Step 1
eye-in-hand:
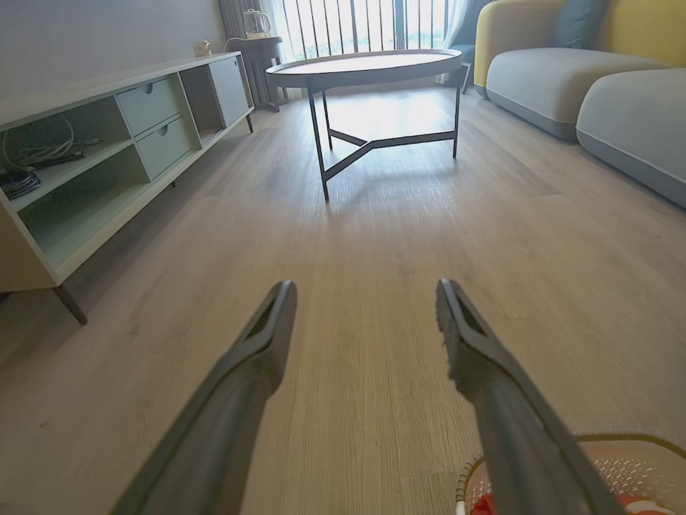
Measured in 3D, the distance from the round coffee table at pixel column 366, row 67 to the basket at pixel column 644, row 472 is 124 cm.
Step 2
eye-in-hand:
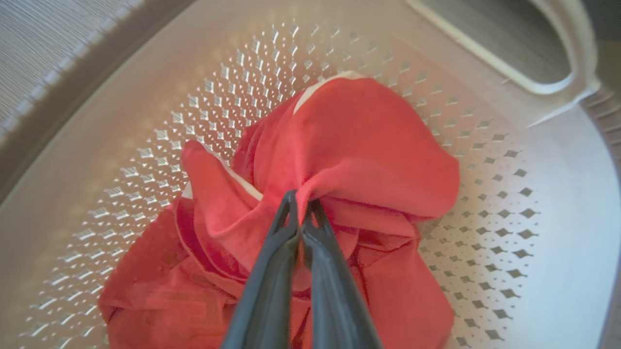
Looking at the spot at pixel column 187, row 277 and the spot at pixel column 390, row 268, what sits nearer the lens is the spot at pixel column 390, row 268.
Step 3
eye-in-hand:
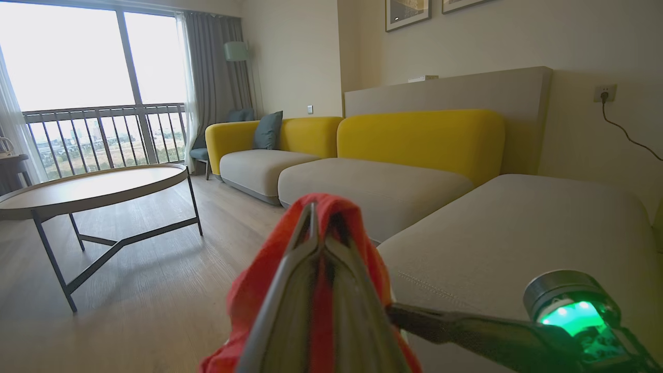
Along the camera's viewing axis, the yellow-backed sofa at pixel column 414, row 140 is 153 cm out.
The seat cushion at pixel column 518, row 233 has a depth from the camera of 63 cm.
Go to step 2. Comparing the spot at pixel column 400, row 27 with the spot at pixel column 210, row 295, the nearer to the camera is the spot at pixel column 400, row 27.
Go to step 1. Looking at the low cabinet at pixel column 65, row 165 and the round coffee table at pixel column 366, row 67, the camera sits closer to the low cabinet.
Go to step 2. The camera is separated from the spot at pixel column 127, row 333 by 15 cm.
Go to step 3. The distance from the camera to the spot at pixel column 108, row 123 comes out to 280 cm.
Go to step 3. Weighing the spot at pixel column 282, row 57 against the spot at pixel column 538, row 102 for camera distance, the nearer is the spot at pixel column 538, row 102.
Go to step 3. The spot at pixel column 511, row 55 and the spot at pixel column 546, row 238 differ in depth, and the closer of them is the spot at pixel column 546, row 238.
